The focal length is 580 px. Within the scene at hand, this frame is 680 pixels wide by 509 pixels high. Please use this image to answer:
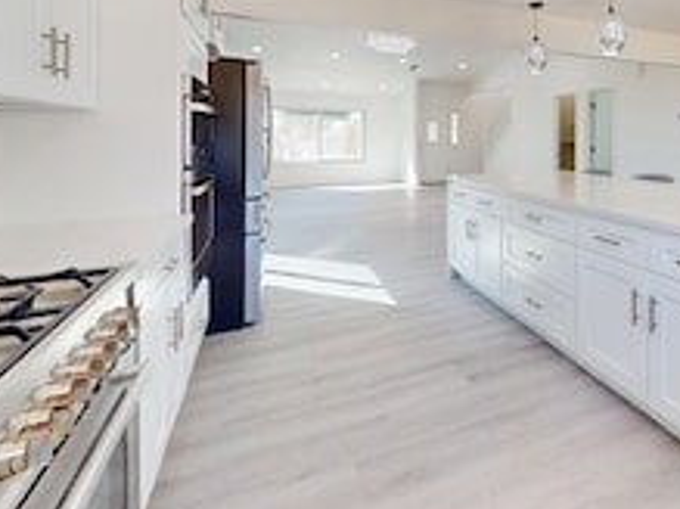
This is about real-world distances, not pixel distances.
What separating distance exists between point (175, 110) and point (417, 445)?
162 cm

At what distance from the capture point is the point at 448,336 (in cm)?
348

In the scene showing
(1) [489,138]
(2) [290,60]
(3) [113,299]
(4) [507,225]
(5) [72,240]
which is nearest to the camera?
(3) [113,299]

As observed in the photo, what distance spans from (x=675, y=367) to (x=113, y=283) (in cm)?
183

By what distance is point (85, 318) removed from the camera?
140 centimetres

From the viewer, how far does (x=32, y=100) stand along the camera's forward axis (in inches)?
80.1

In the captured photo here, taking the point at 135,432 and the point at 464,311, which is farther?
the point at 464,311

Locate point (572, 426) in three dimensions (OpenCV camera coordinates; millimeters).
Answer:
(974, 666, 2360)

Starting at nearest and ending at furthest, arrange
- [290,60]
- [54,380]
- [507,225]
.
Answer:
1. [54,380]
2. [507,225]
3. [290,60]

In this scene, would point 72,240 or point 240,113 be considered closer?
point 72,240

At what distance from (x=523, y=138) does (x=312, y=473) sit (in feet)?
27.5

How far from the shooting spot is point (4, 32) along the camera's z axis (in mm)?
1823

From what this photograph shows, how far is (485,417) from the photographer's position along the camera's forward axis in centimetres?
253

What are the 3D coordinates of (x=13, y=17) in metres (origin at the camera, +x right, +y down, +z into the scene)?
(-0.89, -0.72, 1.84)

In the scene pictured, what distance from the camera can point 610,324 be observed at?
2420 mm

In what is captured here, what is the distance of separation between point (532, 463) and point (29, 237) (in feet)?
6.18

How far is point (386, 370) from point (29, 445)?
7.29 feet

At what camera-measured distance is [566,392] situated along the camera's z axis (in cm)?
264

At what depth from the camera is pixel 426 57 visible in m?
7.40

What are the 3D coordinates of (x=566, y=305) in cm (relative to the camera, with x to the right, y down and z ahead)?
(116, 24, 280)

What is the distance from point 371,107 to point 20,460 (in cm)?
1122

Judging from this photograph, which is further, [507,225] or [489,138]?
[489,138]

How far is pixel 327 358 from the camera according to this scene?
11.0ft
